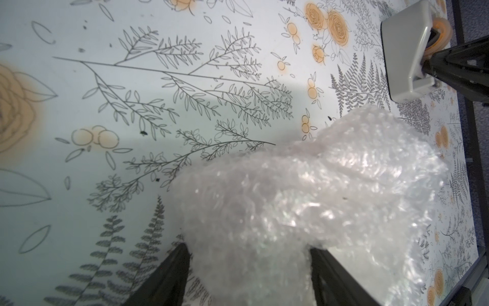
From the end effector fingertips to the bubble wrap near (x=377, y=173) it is eighty-four millimetres.
